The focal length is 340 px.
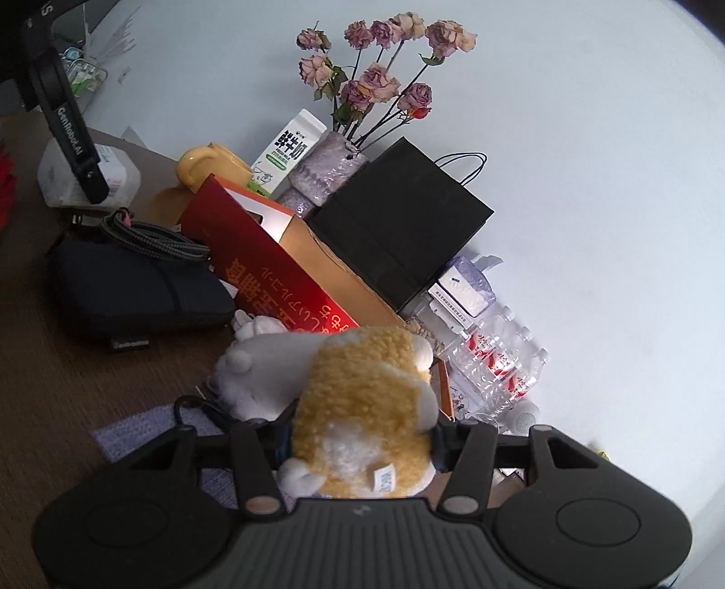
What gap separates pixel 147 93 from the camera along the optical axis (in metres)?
0.867

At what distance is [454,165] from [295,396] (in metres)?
0.701

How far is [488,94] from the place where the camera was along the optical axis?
64.1cm

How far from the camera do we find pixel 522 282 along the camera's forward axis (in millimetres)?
677

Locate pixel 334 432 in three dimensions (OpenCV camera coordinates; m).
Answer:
(-0.009, 0.032, 0.100)

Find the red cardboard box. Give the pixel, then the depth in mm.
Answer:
[272,272], 280 mm

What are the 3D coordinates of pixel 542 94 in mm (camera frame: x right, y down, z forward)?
(451, -586, 610)

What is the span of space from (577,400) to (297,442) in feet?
2.582

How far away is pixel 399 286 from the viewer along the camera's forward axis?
62.4 cm

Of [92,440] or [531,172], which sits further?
[531,172]

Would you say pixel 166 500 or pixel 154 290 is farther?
pixel 154 290

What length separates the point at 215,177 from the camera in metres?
0.295

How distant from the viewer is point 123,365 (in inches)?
5.78

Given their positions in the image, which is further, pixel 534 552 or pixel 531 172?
pixel 531 172

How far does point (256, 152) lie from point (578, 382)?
997 mm

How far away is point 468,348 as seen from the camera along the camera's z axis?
668 mm

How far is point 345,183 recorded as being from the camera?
0.649 metres

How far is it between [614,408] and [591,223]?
0.453 meters
